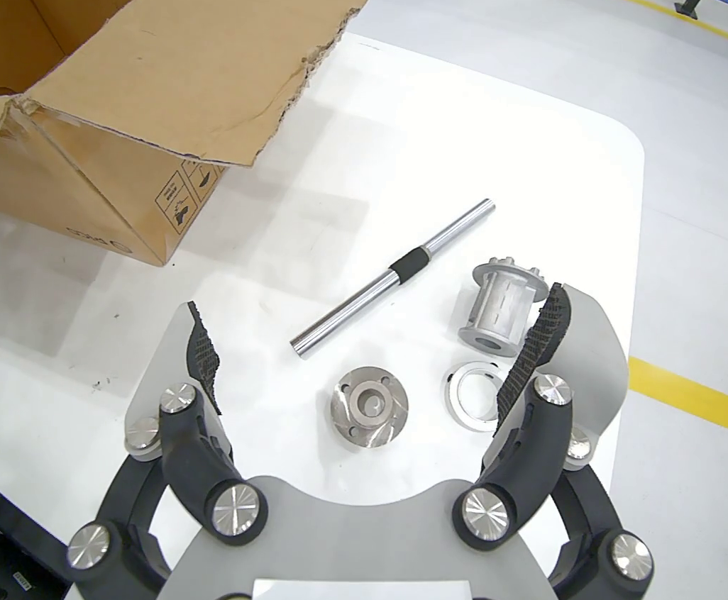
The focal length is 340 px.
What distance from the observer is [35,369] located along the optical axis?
0.26 metres

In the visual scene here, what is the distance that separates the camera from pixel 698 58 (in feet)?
5.25

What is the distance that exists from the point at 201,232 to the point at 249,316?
0.10 metres

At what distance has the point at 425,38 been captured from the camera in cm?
151.7

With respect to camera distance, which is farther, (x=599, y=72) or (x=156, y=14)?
(x=599, y=72)

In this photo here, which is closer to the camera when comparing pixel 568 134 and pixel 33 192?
pixel 33 192

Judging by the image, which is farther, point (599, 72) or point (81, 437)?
point (599, 72)

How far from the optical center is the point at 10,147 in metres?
0.18

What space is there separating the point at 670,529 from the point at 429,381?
1067 mm

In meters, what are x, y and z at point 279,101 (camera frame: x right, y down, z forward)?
(-0.045, -0.101, 0.167)

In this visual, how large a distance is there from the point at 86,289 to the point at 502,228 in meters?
0.37

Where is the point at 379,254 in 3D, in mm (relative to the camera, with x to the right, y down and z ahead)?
(10, -39, 304)

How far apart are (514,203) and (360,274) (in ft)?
0.57

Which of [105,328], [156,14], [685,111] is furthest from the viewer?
[685,111]

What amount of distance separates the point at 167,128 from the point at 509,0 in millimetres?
2413

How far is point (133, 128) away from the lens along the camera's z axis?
151 mm

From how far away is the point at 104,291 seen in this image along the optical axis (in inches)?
11.11

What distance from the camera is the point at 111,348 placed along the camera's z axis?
0.27 metres

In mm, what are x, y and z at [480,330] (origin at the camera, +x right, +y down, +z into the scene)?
(80, 23, 239)

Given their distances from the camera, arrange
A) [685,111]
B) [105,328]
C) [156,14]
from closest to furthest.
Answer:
1. [156,14]
2. [105,328]
3. [685,111]

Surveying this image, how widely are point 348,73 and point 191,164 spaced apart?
240 mm

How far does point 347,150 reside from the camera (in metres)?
0.35

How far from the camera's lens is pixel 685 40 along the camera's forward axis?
1.66 meters
